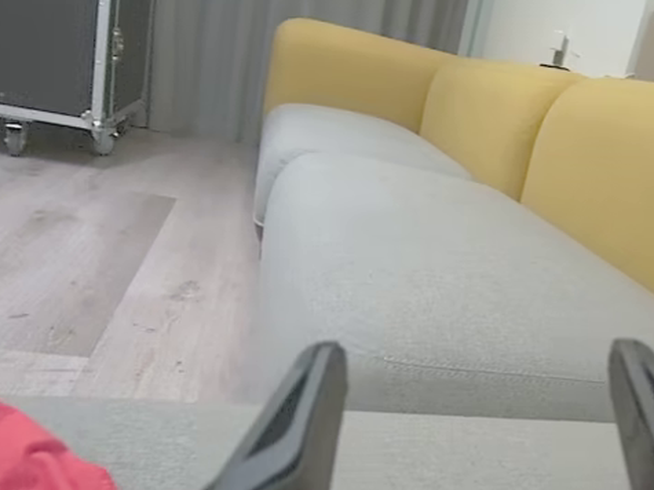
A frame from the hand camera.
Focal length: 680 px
How far does the spot at (148,225) lie from the point of view of this shot? Answer in feet. Round it.
=> 7
So how far is the spot at (554,77) from the spot at (320,120)? Answer in feet. Round it.
=> 3
Compare the spot at (485,21) with the spot at (320,120): which one is closer to the camera?
=> spot at (320,120)
